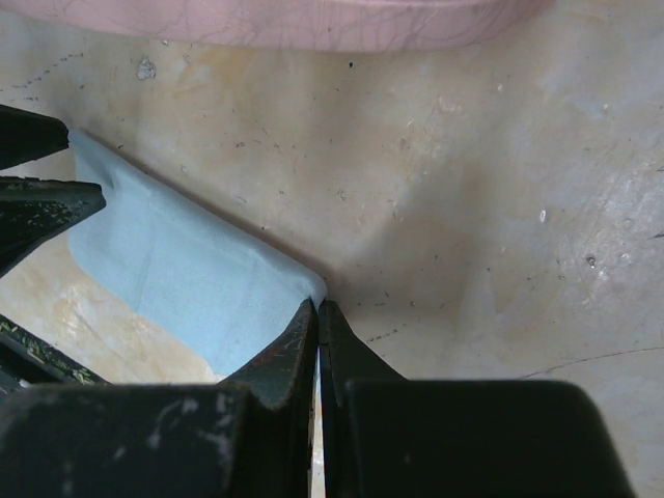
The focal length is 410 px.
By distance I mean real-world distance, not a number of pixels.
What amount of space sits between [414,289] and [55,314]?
199 millimetres

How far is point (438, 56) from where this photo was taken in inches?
4.46

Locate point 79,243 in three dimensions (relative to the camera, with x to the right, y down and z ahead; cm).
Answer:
(-12.1, -0.4, 19.4)

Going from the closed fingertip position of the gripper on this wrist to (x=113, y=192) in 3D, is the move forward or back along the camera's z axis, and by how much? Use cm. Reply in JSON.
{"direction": "forward", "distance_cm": 2.3}

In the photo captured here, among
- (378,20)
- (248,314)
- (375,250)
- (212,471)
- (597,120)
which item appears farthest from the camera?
(248,314)

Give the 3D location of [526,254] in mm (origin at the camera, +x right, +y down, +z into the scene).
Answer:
(58, 1, 120)

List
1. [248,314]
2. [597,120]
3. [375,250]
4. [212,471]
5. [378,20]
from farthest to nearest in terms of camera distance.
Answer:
[248,314], [375,250], [597,120], [378,20], [212,471]

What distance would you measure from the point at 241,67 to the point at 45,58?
0.097m

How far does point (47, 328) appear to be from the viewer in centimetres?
22.8

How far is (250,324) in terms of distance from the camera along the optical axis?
0.166 meters

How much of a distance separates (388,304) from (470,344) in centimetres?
3.0

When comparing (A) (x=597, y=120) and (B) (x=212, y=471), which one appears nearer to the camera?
(B) (x=212, y=471)

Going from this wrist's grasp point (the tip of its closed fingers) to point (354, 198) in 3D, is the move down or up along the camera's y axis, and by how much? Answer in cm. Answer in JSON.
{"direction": "up", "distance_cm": 3.8}

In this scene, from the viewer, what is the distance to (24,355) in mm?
270

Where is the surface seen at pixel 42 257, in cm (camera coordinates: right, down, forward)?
(-15.2, 0.3, 21.0)

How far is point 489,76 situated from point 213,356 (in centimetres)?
15.3

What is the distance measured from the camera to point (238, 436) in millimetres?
32

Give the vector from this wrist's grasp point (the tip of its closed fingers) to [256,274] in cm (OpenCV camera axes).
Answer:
(-2.5, -1.2, 0.7)

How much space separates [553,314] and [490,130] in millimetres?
59

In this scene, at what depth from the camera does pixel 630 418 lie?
0.123 meters

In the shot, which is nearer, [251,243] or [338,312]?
[338,312]

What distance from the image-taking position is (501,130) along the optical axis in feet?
0.370

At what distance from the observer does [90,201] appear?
159mm

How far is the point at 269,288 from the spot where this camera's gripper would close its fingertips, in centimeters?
2.2

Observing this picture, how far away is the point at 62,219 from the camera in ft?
0.504

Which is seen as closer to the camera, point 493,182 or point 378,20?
point 378,20

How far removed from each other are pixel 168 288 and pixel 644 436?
18.1cm
